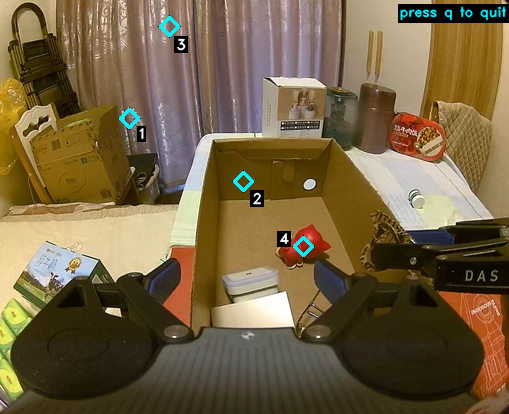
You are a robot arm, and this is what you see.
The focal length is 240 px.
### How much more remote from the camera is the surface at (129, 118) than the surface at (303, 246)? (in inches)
43.1

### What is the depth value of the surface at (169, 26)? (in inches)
42.7

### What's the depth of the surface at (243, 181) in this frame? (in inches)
17.5

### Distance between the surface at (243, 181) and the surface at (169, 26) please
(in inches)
51.2

